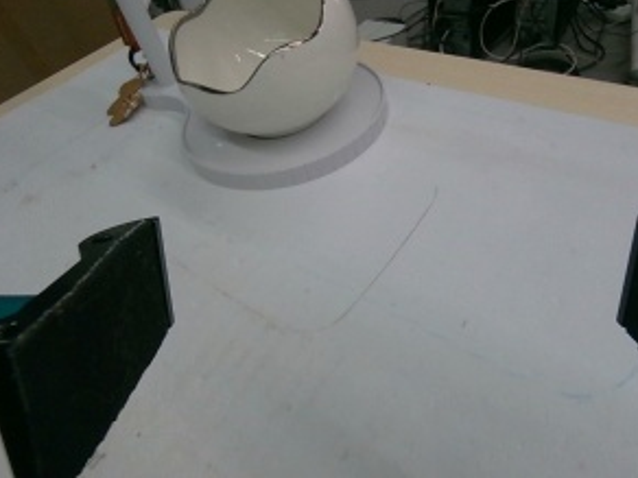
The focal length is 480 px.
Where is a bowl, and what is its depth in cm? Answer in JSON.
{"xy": [287, 75], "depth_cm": 29.3}
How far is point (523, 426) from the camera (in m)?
0.197
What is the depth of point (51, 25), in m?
1.693
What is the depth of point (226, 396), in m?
0.231
